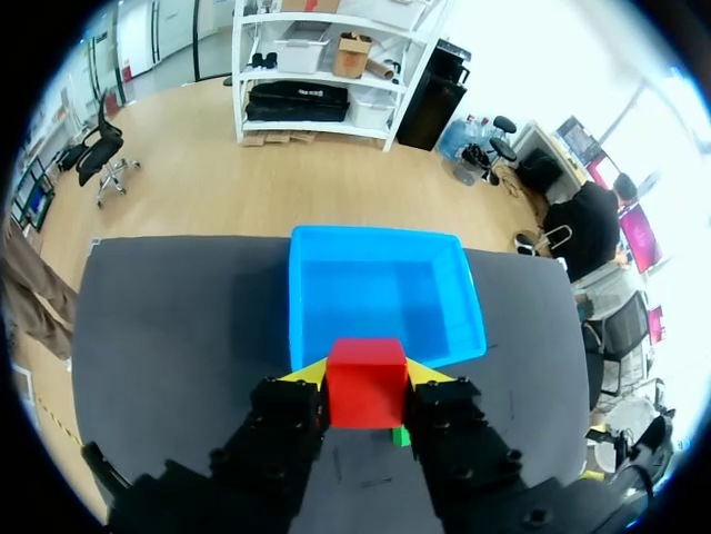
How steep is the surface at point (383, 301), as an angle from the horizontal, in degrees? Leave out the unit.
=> 4
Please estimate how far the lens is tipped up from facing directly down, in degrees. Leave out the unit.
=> 29
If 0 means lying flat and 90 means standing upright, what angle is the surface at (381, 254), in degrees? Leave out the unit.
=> 84
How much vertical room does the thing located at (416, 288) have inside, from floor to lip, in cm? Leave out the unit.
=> 7.1
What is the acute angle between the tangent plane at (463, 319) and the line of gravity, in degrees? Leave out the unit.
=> 2
